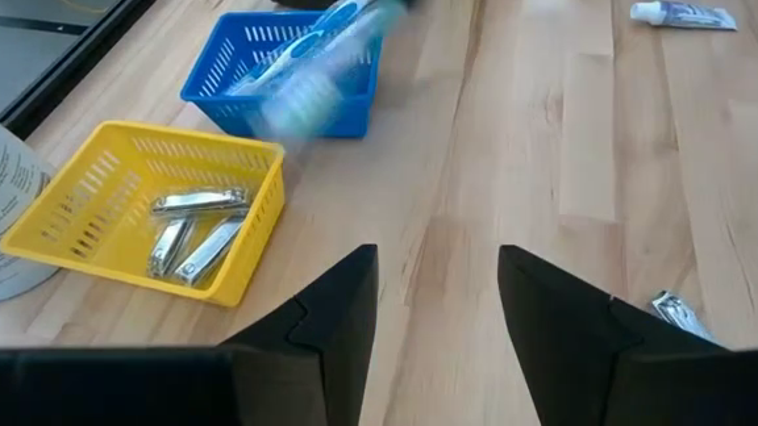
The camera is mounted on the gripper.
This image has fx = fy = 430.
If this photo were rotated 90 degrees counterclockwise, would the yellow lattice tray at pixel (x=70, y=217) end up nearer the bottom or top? bottom
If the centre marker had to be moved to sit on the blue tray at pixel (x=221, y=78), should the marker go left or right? left
